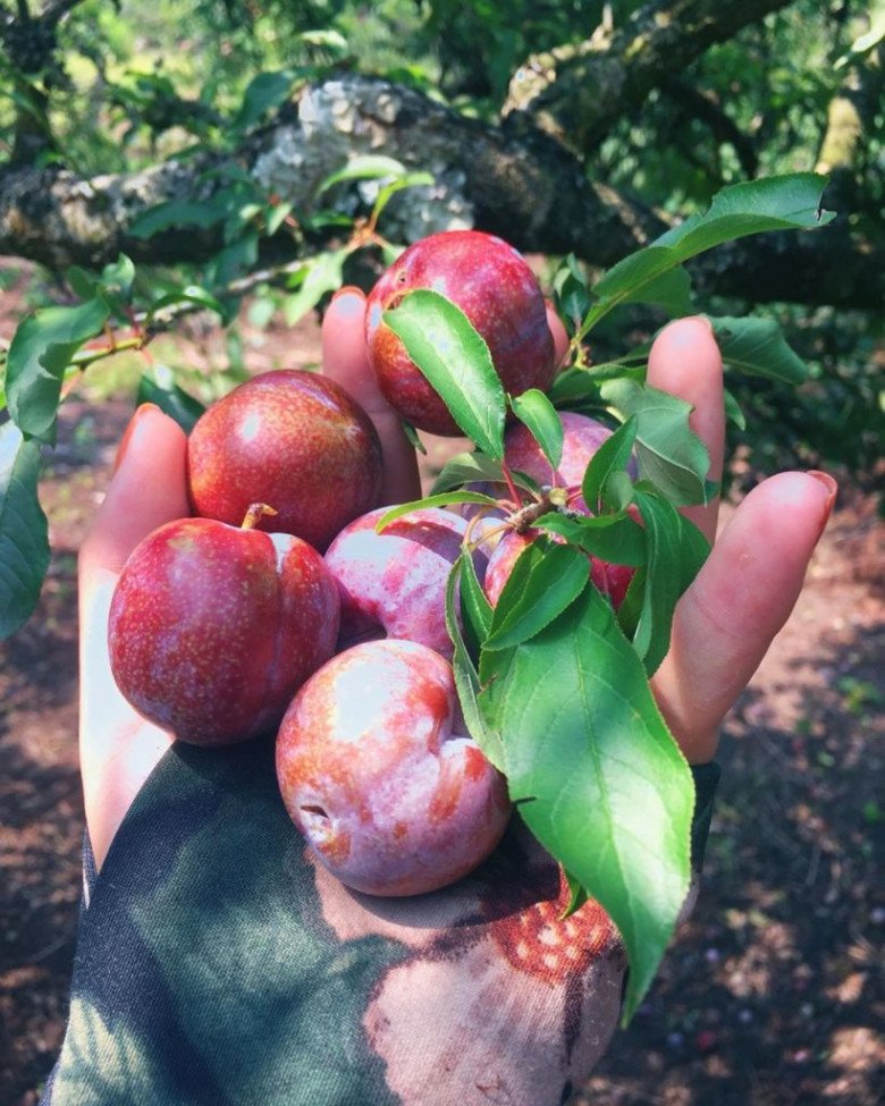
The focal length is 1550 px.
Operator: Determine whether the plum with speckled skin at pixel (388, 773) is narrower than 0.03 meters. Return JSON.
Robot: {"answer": false}
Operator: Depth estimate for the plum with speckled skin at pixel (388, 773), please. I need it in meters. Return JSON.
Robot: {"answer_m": 0.318}
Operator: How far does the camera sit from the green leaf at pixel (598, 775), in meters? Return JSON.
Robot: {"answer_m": 0.287}
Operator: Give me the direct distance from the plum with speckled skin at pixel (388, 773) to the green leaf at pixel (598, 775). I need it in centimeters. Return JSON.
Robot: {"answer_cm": 5.1}
